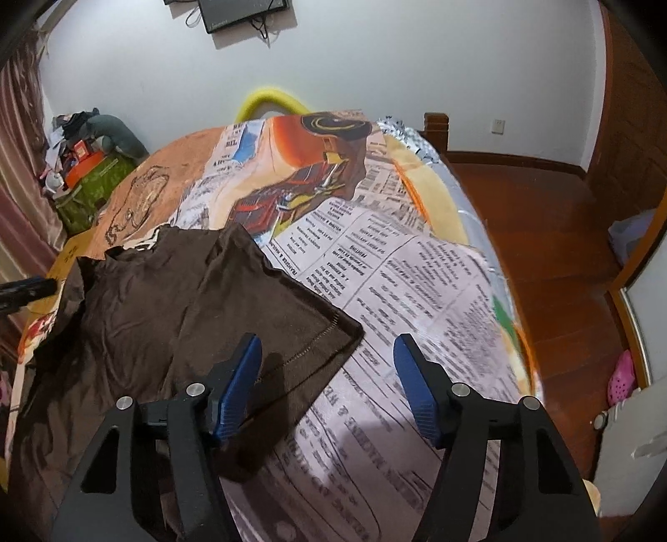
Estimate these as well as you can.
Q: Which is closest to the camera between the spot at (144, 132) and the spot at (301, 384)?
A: the spot at (301, 384)
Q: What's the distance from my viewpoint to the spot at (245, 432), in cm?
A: 10.7cm
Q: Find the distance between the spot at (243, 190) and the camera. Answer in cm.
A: 26.4cm
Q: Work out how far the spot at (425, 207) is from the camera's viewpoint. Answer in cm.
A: 28.7cm
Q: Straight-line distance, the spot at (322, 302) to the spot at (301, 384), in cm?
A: 4.5cm
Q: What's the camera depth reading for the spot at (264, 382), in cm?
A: 11.9cm
